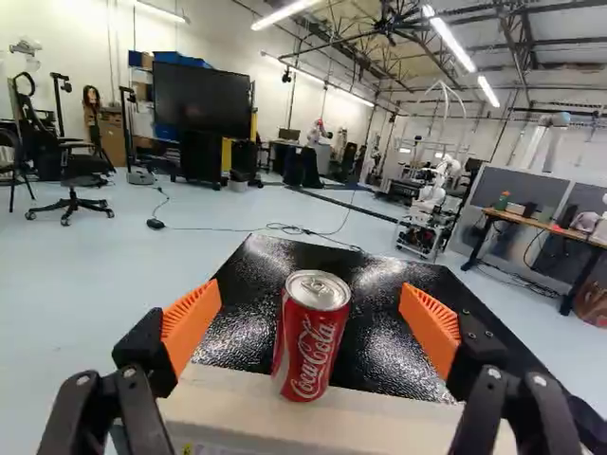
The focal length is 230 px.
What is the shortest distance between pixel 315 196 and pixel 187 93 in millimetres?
2911

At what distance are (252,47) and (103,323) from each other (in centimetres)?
671.8

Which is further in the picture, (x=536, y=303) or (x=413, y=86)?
(x=413, y=86)

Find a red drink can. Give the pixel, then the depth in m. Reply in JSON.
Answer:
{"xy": [311, 336], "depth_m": 0.181}

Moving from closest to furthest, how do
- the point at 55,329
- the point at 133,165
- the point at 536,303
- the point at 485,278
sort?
1. the point at 55,329
2. the point at 536,303
3. the point at 485,278
4. the point at 133,165

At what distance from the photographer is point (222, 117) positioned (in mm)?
3530

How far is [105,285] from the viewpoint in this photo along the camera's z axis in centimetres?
140.6

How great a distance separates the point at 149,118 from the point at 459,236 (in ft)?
19.550

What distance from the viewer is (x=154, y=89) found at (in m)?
3.459

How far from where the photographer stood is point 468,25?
471.7cm

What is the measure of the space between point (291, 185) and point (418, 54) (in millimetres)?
4904

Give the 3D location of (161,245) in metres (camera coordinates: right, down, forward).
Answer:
(-1.322, 0.061, 1.997)

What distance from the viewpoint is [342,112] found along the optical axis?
7.659m

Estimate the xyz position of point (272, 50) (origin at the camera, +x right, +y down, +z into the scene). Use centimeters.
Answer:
(-102.1, -485.8, 582.4)

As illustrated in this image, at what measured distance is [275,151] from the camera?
297.66 inches

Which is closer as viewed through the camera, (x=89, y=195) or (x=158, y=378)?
(x=158, y=378)

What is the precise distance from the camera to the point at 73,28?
3.610 metres

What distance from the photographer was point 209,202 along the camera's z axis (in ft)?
11.180
